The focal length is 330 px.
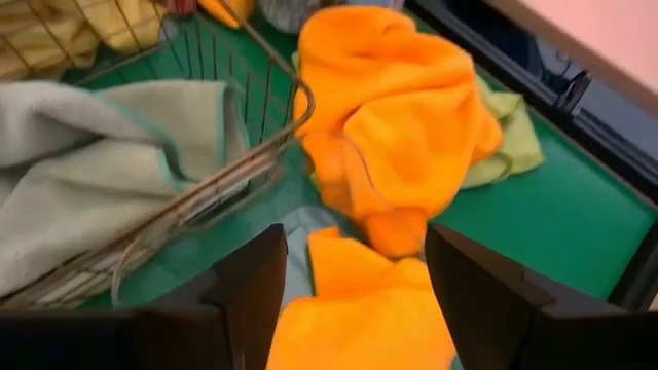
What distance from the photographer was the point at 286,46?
41.1 centimetres

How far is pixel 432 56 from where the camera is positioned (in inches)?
13.17

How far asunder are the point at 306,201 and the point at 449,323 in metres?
0.237

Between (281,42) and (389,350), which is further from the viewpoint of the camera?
(281,42)

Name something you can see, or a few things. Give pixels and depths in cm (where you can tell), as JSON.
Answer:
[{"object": "wire-mesh basket", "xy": [211, 185]}, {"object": "orange towel", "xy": [362, 319], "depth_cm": 19.8}]

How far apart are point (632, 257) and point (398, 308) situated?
1.031ft

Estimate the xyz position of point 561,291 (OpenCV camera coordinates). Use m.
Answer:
(0.045, 0.020, 0.063)

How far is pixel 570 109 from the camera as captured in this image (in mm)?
397

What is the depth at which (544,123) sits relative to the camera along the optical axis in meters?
0.409

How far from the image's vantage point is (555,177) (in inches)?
14.86

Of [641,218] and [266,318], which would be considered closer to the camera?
[266,318]

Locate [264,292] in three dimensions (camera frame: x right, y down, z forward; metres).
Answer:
(-0.015, 0.025, 0.077)

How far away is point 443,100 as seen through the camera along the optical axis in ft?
1.028

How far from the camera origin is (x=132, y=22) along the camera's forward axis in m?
0.320

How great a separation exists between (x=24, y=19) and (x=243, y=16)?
0.665 ft

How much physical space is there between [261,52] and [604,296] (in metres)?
0.449

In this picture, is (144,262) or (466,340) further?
(144,262)

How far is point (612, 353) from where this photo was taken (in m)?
0.047
